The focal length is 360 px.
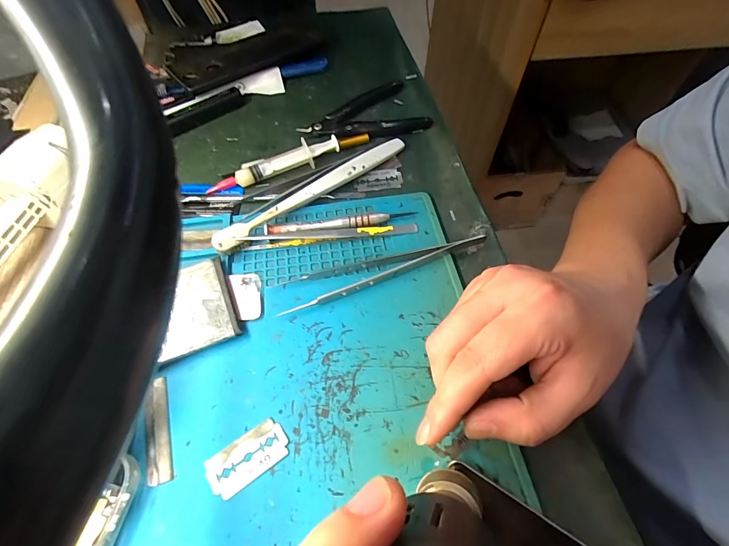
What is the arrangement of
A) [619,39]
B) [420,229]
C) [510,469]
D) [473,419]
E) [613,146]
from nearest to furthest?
[473,419], [510,469], [420,229], [619,39], [613,146]

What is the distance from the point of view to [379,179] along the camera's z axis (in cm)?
31.2

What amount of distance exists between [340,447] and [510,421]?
9.1 centimetres

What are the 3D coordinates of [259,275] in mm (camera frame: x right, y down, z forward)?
(-75, 1, 259)

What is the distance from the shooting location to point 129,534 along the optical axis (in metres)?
0.179

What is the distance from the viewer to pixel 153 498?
0.186 meters

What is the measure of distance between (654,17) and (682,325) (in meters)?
0.680

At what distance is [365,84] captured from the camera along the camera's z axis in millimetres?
376

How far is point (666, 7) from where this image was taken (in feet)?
2.124

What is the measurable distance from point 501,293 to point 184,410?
187mm

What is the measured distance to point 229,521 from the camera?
181 mm

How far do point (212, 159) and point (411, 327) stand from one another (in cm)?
23.6

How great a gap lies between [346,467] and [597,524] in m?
0.128

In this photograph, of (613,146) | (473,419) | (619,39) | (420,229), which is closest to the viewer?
(473,419)

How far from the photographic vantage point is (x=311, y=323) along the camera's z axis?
0.238 m

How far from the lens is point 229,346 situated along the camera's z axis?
22.8 cm

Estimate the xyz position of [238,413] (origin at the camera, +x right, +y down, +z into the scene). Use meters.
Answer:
(-0.072, 0.081, 0.208)

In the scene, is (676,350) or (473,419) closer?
(473,419)

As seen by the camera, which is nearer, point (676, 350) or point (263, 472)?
point (263, 472)

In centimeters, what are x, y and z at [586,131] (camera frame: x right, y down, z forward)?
(70.4, -45.0, 115.4)

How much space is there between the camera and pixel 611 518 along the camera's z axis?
18.3cm

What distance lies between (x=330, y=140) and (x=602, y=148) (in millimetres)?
1142

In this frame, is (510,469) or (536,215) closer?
(510,469)
